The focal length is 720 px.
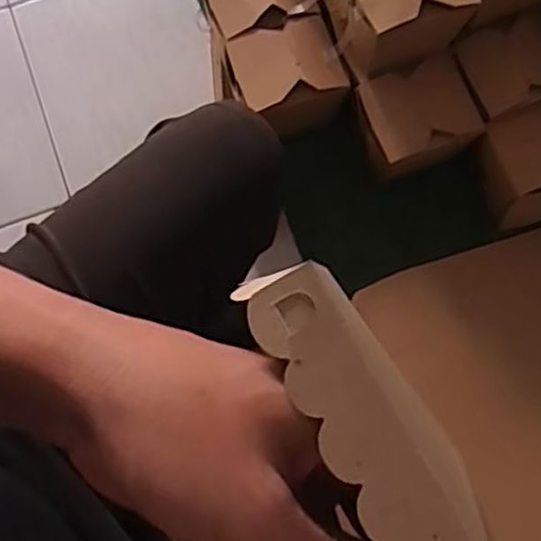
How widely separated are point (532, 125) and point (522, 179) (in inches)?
2.17

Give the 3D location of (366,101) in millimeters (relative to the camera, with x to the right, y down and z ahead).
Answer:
(89, -156, 652)

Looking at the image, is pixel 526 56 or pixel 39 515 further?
pixel 526 56

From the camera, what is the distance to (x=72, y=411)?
25.0cm

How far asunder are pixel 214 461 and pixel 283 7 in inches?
20.65

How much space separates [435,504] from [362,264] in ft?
1.556

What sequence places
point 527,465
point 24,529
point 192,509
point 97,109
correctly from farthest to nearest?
point 97,109 > point 527,465 > point 24,529 > point 192,509

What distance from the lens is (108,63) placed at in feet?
3.752

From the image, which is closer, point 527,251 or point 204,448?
point 204,448

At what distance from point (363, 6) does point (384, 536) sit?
45.7cm

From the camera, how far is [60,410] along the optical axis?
25.5 centimetres

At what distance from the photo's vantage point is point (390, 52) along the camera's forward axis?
614 mm

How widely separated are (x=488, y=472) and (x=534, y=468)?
0.041 m

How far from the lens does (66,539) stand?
424 millimetres

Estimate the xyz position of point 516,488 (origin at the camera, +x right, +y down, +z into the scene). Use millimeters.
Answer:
(212, 187, 629)

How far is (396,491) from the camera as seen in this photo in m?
0.243

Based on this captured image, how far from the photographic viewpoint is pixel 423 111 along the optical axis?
653 mm

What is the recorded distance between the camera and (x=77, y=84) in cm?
114.0

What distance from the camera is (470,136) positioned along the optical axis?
0.654m

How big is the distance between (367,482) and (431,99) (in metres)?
0.487

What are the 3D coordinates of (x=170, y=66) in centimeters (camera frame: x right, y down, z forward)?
(-16.1, -32.8, 113.1)

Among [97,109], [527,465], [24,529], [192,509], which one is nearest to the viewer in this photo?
[192,509]

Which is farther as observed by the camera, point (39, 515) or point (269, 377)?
point (39, 515)
